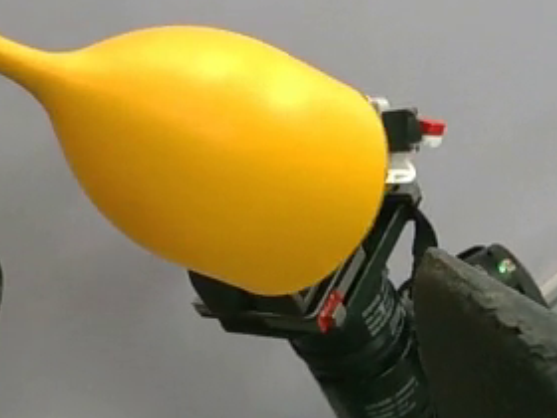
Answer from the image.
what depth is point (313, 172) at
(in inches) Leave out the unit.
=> 9.3
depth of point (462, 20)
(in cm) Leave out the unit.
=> 64.1
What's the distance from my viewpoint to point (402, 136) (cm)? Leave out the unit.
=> 41.6
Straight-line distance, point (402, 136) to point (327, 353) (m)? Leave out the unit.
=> 0.120
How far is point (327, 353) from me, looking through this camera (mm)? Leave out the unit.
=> 380
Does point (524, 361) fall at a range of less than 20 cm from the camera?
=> yes
